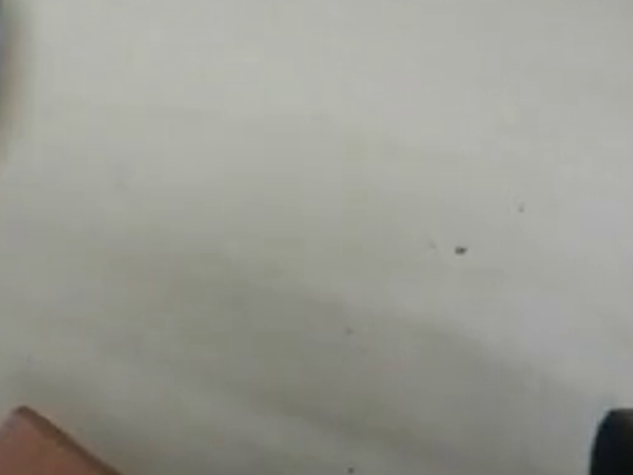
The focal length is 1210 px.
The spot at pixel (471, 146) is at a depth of 193 mm.
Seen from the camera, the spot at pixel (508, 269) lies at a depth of 193 mm.
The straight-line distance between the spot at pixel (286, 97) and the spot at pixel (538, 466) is 70 mm.
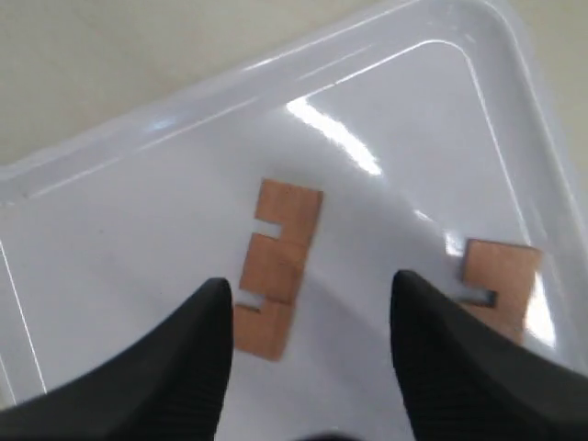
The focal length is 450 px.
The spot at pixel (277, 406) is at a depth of 200 mm.
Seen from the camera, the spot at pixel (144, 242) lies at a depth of 208 mm.
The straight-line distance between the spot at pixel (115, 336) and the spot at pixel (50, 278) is 42 mm.
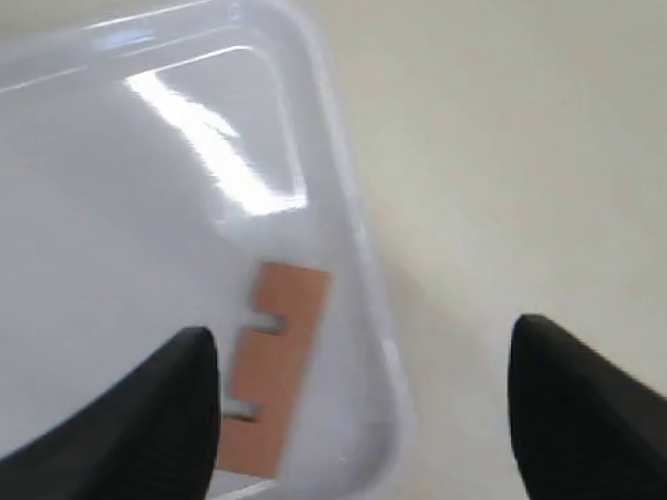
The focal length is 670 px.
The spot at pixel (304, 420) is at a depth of 245 mm.
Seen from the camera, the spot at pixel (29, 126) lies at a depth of 228 mm.
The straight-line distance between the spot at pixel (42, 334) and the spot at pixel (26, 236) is 34 mm.
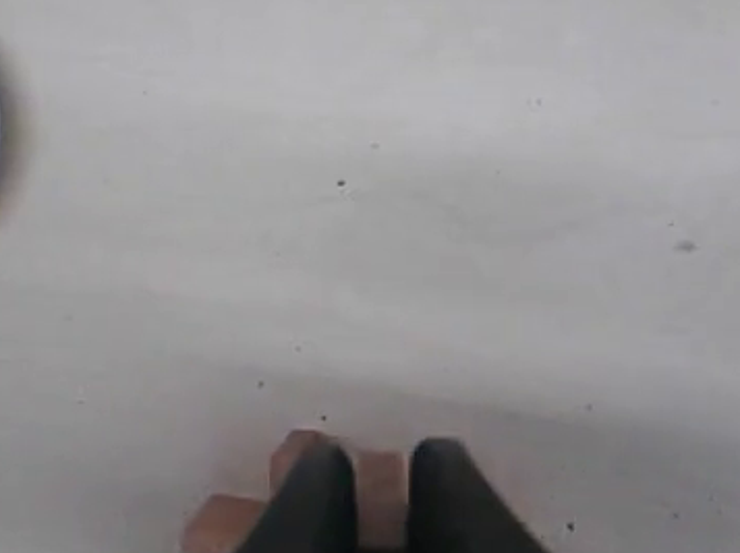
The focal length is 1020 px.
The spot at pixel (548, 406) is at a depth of 233 mm.
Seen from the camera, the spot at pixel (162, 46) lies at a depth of 233 mm.
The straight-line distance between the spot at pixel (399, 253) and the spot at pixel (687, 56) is 75 mm.
